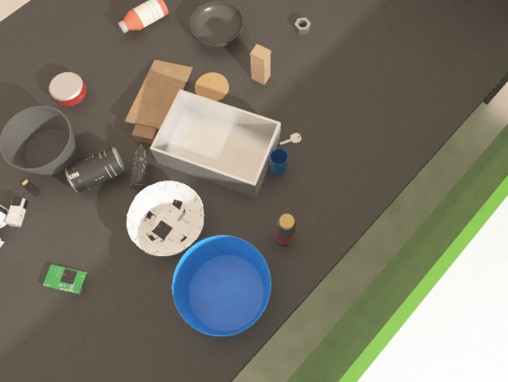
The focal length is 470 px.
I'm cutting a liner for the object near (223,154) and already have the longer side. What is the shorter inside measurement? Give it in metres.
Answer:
0.155 m
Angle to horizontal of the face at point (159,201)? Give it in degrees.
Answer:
48°
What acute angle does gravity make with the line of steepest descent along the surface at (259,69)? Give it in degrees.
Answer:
0°
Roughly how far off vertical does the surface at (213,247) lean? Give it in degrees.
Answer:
8°
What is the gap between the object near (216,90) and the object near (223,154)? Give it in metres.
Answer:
0.031 m
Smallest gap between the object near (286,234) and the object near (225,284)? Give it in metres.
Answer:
0.060 m
